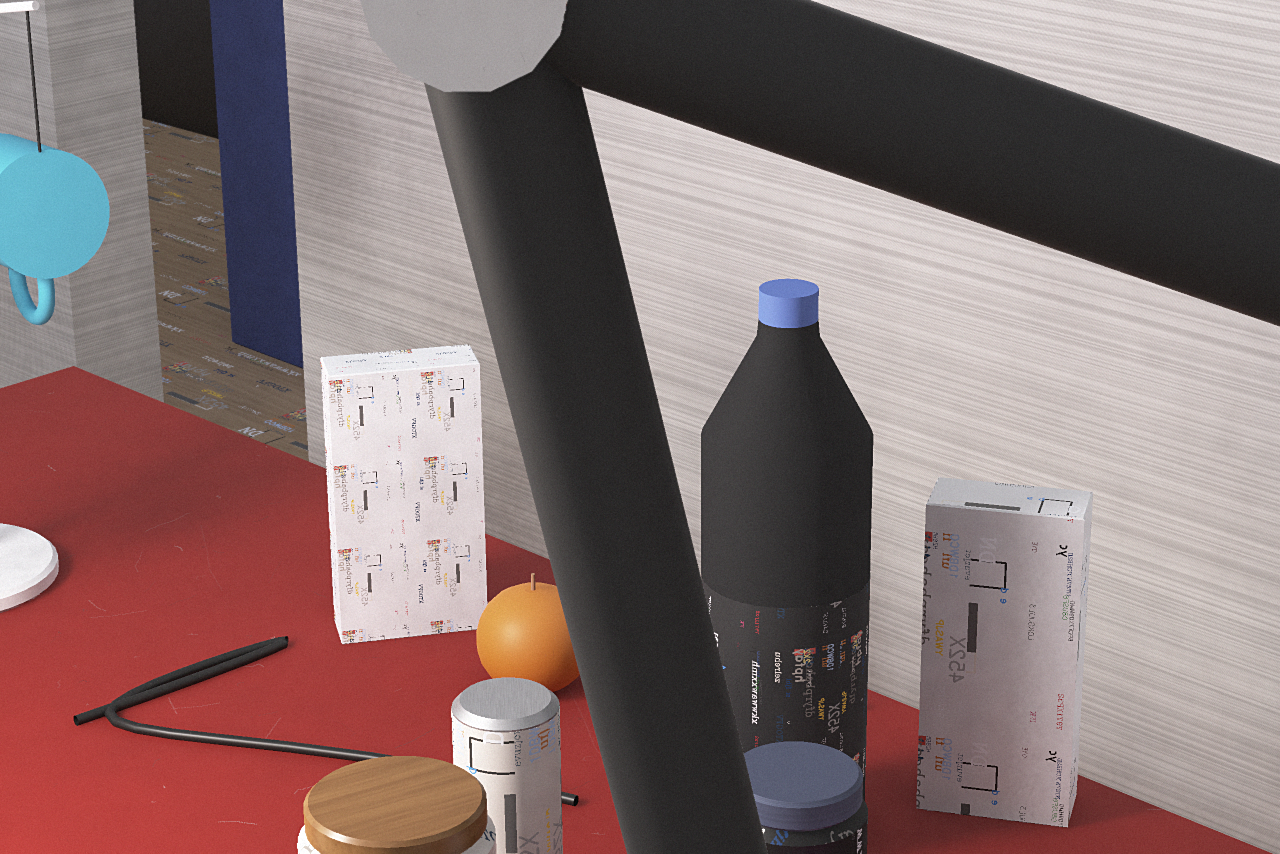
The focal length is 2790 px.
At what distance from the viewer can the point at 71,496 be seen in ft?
6.42

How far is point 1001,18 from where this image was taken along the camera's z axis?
1.76m

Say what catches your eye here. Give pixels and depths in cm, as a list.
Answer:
- bottle (790,534): 139.9 cm

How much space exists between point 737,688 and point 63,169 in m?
0.53

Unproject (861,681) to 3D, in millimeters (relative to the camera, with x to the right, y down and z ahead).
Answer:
(116, 133, 1457)

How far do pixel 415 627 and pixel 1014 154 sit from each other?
90.0 centimetres

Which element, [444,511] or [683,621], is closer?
[683,621]

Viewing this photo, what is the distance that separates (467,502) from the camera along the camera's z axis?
171.7cm

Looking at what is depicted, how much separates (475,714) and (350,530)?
37.2cm

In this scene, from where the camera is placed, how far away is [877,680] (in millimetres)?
2003

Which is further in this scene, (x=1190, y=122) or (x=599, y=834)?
(x=1190, y=122)

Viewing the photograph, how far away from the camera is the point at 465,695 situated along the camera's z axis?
4.506 feet

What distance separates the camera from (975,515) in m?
1.46

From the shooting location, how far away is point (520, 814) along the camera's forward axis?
136.5cm

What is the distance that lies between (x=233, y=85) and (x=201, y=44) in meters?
1.24

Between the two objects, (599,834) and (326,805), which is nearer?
(326,805)

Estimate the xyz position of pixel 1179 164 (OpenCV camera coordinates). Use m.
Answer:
(0.176, -0.086, 0.912)

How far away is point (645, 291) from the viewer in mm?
2064
